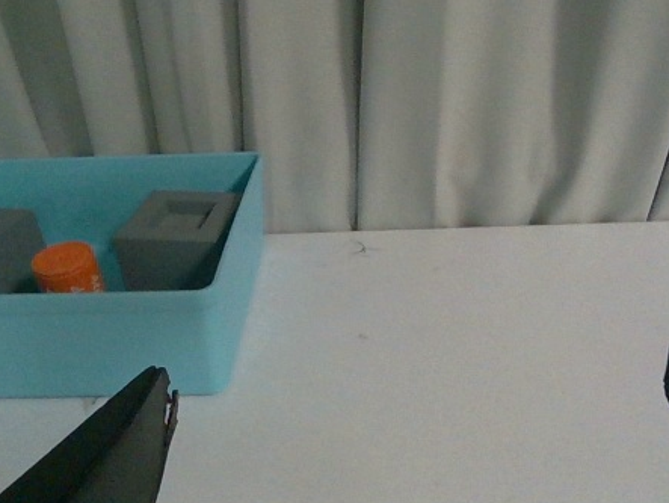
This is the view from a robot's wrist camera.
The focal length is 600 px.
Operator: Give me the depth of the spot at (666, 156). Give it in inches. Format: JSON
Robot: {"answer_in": 24}
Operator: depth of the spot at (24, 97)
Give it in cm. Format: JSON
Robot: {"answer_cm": 58}
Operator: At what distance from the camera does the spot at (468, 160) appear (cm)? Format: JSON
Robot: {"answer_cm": 62}
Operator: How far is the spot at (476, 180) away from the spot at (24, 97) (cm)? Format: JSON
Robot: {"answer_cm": 46}
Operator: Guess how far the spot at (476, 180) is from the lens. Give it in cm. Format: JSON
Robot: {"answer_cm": 64}
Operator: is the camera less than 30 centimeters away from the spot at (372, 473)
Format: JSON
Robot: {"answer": false}
